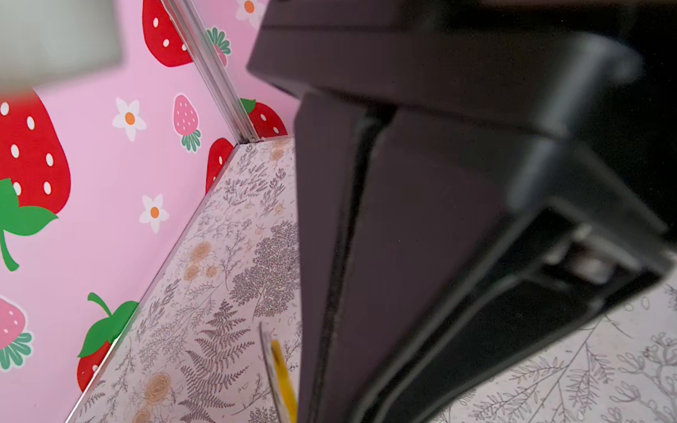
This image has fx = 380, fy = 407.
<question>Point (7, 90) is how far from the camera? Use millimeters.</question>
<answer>412 millimeters</answer>
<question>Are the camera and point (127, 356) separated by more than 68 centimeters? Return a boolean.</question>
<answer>False</answer>
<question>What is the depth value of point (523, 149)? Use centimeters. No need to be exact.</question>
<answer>5 centimeters</answer>
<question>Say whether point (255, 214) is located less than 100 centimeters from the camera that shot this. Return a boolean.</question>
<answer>True</answer>
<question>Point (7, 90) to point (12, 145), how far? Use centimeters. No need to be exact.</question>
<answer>6 centimeters</answer>
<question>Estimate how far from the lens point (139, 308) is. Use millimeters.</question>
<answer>545 millimeters</answer>
